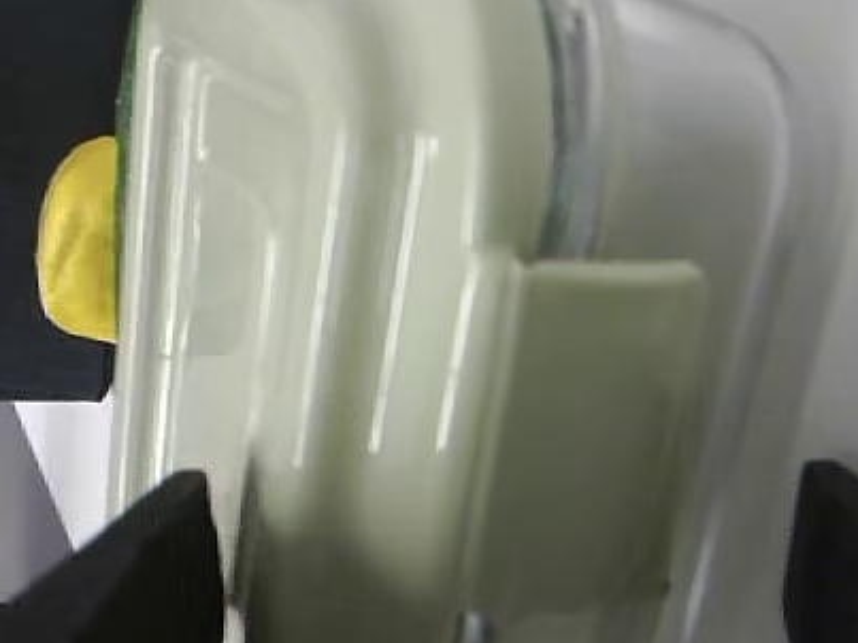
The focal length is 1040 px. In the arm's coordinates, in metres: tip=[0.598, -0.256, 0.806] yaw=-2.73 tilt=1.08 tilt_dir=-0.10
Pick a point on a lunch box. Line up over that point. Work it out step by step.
Lunch box: pixel (360, 271)
Spot straight below the gripper: (501, 536)
Gap right in the picture: about 0.013 m, after correcting for the viewing angle (in raw pixels, the point is left of the landing spot)
Gap up in the picture: about 0.029 m
Picture right, in the arm's axes = (cos(yaw), sin(yaw)) = (cos(-2.73), sin(-2.73)) = (-0.916, -0.400)
Picture up, in the arm's axes = (-sin(yaw), cos(yaw)) = (0.400, -0.916)
Move = gap right * picture right + gap up * picture up = 0.013 * (-0.916, -0.400) + 0.029 * (0.400, -0.916) = (0.000, -0.032) m
New position = tip + move = (0.598, -0.256) + (0.000, -0.032) = (0.598, -0.288) m
Length of the move = sqrt(0.000^2 + (-0.032)^2) = 0.032 m
Lined up already (within 0.02 m)? 0.032 >= 0.02, so no
